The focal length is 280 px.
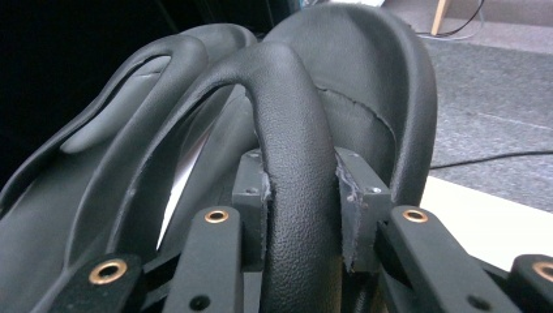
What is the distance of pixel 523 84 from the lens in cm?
107.4

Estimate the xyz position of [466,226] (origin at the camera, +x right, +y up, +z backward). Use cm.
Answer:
(20.2, -7.4, -29.8)

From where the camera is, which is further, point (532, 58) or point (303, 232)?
point (532, 58)

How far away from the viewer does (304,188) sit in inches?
3.44

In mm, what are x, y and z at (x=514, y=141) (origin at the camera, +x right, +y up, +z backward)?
(819, 50, -965)

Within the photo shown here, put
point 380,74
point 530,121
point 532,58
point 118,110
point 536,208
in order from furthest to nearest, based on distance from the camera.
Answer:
1. point 532,58
2. point 530,121
3. point 536,208
4. point 118,110
5. point 380,74

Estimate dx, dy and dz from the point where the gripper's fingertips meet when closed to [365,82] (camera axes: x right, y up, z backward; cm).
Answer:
(4.1, 4.7, -4.5)

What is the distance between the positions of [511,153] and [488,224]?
0.872 meters

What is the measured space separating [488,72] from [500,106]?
18.3 cm

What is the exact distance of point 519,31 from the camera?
3.961 feet

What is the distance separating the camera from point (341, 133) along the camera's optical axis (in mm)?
149

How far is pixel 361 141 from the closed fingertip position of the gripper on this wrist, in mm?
45

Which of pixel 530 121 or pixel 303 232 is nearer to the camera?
pixel 303 232

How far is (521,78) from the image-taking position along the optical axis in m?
1.088

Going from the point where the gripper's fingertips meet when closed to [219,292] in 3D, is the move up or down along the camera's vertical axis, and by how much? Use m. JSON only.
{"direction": "down", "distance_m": 0.018}

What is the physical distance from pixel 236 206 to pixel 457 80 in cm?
136.3

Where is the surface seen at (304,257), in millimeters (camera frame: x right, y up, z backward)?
(8, -29, -81)

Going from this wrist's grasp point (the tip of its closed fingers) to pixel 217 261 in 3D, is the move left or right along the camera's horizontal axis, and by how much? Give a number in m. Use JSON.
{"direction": "left", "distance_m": 0.021}

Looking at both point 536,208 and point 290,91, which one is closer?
point 290,91

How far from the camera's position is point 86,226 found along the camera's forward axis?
6.69 inches

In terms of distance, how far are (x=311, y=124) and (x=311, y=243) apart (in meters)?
0.039

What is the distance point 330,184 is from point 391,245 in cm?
2.7

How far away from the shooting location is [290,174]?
89mm

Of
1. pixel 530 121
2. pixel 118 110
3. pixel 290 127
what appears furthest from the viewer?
pixel 530 121

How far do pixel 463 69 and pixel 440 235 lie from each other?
54.89 inches

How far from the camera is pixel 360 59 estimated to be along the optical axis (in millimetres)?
164

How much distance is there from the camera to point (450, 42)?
127.4 cm
